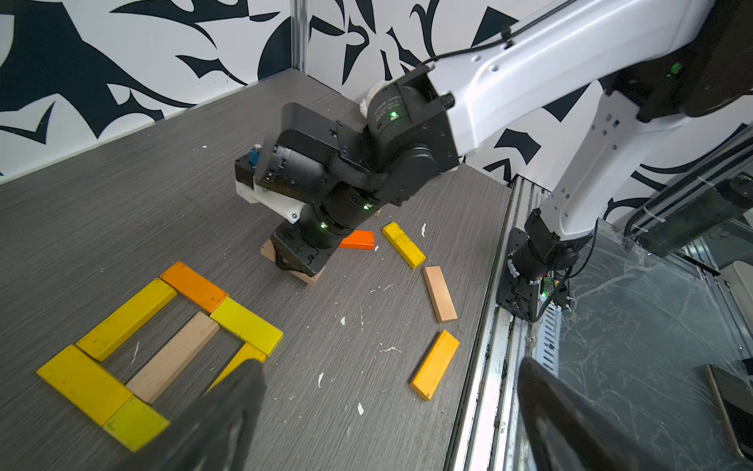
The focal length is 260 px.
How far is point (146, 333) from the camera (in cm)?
31.7
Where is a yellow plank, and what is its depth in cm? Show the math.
Location: (247, 326)
Opposite edges: (217, 307), (276, 345)
Size in the image = √((276 - 217)² + (345 - 307)²) = 70 px
Actual size ≈ 9.1 cm
Depth = focal length · actual size / size in the image = 260 · 9.1 / 70 = 33.8 cm
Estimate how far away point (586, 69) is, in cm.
20.6
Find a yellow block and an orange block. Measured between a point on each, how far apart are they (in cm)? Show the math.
Yellow block: pixel (100, 342), depth ≈ 28.9 cm
Orange block: pixel (191, 285), depth ≈ 35.0 cm
Offset in the image plane ≈ 7.3 cm
Depth offset = 35.0 - 28.9 = 6.1 cm
Straight-line distance = √(offset in the image plane² + depth offset²) = √(7.3² + 6.1²) = 9.5 cm
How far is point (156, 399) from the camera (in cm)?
28.4
